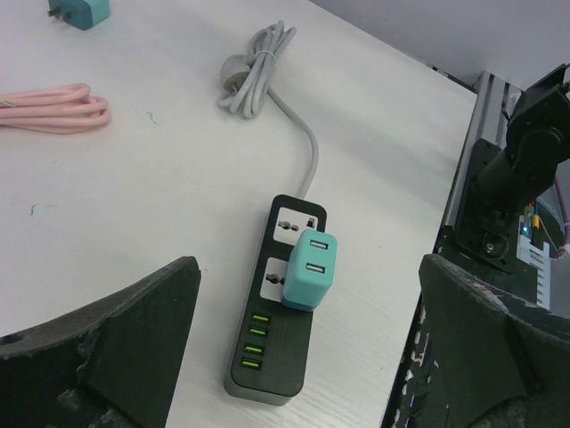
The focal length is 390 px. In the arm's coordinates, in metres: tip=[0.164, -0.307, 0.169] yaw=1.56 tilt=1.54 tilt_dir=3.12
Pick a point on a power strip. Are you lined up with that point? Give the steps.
Power strip: at (264, 376)
Where the gripper would land if lowered straight down: (257, 361)
Gap right in the picture ~ 0.005 m
Gap up in the picture ~ -0.009 m
Picture right, in the arm's axes = (cos(yaw), sin(yaw)) = (cos(1.56), sin(1.56)) = (0.011, 1.000)
Picture up, in the arm's axes = (-sin(yaw), cos(yaw)) = (-1.000, 0.011)
Move = gap right * picture right + gap up * picture up = 0.005 * (0.011, 1.000) + (-0.009) * (-1.000, 0.011) = (0.009, 0.005) m
New position = tip + move = (0.164, -0.307) + (0.009, 0.005) = (0.173, -0.302) m
Length of the move = sqrt(0.009**2 + 0.005**2) = 0.010 m
Lined up (within 0.02 m)? 0.010 < 0.02, so yes
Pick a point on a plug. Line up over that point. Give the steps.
Plug: at (309, 276)
Where the gripper would land if lowered straight down: (257, 361)
Gap right in the picture ~ 0.022 m
Gap up in the picture ~ 0.039 m
Picture right, in the arm's axes = (cos(yaw), sin(yaw)) = (cos(1.56), sin(1.56)) = (0.011, 1.000)
Picture up, in the arm's axes = (-sin(yaw), cos(yaw)) = (-1.000, 0.011)
Move = gap right * picture right + gap up * picture up = 0.022 * (0.011, 1.000) + 0.039 * (-1.000, 0.011) = (-0.039, 0.022) m
New position = tip + move = (0.164, -0.307) + (-0.039, 0.022) = (0.125, -0.285) m
Length of the move = sqrt((-0.039)**2 + 0.022**2) = 0.045 m
Lined up to begin with (within 0.02 m)? 0.045 >= 0.02, so no
